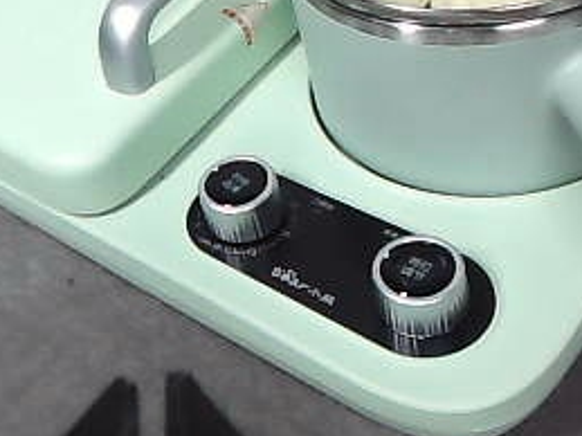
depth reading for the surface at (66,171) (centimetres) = 43
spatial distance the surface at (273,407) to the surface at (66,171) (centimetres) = 13
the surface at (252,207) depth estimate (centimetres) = 41
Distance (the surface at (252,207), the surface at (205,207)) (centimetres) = 2
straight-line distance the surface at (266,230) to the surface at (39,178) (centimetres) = 11
